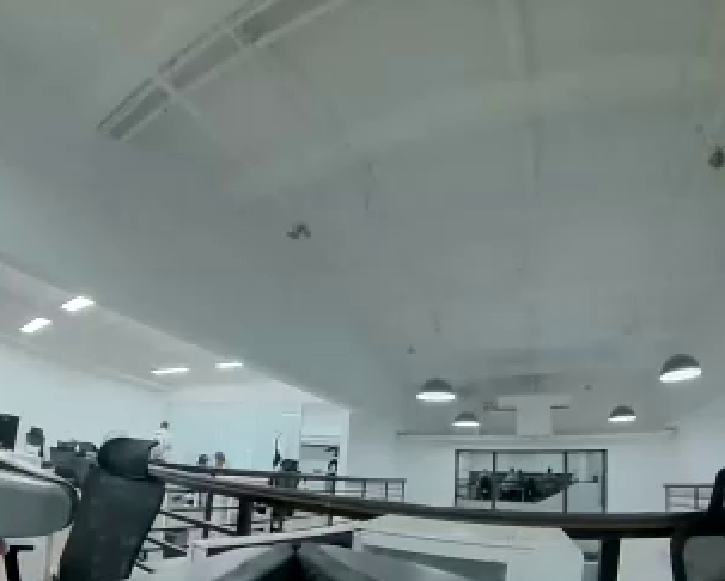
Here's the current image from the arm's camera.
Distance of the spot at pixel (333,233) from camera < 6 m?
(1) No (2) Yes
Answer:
(2) Yes
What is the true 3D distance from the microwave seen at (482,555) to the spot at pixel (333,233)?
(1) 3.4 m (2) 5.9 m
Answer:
(1) 3.4 m
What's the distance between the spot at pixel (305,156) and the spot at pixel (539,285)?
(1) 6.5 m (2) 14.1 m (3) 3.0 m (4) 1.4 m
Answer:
(3) 3.0 m
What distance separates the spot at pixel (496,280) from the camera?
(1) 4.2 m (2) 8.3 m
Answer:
(1) 4.2 m
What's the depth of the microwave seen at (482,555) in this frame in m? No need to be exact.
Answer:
0.5 m
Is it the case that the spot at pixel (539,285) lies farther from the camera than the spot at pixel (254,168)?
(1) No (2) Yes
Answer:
(2) Yes
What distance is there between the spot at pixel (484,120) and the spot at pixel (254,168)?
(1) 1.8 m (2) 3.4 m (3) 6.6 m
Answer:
(1) 1.8 m
